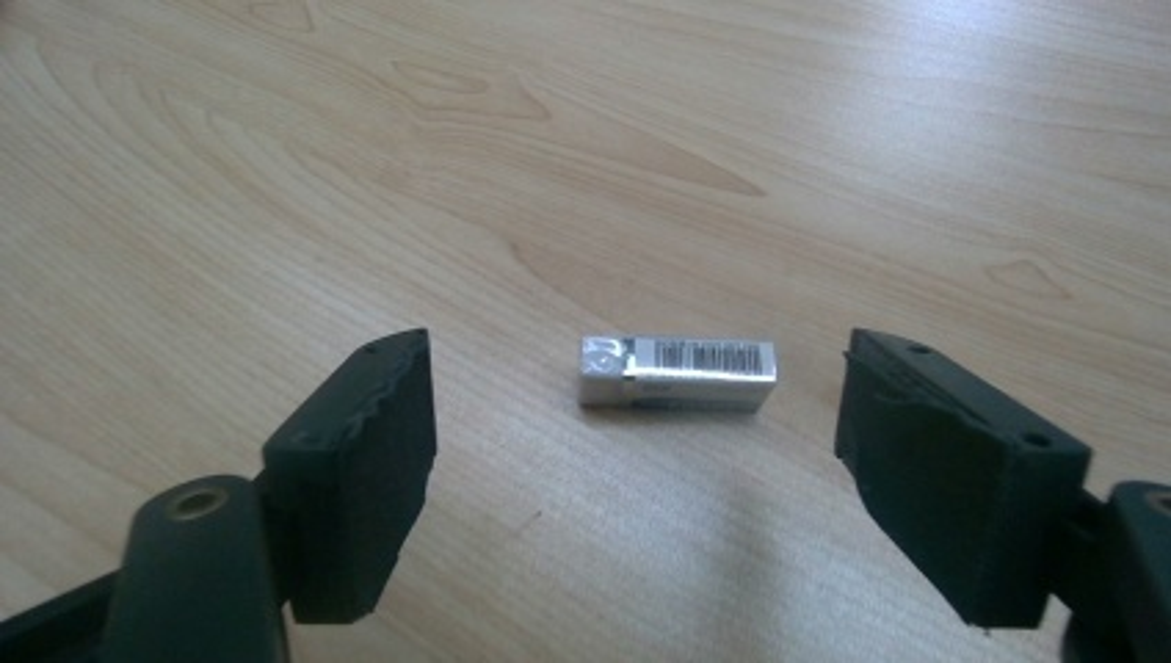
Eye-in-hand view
(1) What's the camera's distance to the eraser at pixel (675,371)? No need to be exact.
Solution: 5 inches
